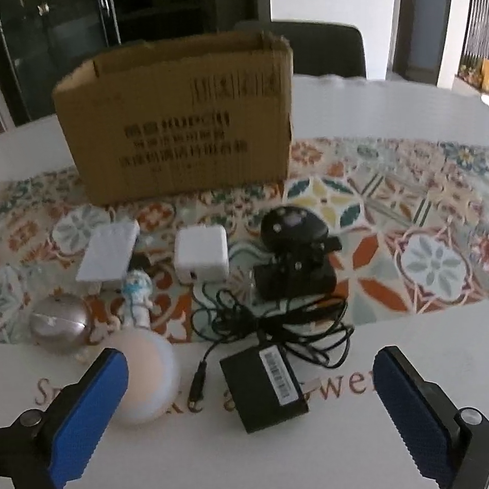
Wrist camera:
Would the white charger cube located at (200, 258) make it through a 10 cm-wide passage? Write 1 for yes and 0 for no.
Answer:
1
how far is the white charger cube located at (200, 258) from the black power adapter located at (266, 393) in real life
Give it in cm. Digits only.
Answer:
12.0
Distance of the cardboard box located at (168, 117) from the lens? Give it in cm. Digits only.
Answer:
26.8
